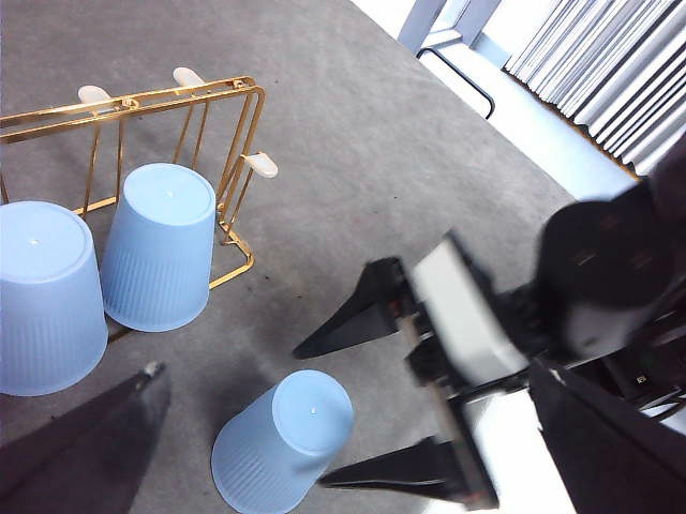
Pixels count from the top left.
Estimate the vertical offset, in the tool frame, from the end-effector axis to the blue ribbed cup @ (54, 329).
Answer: down 63 mm
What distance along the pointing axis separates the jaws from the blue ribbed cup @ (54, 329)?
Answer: about 138 mm
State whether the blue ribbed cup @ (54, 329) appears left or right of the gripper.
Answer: left
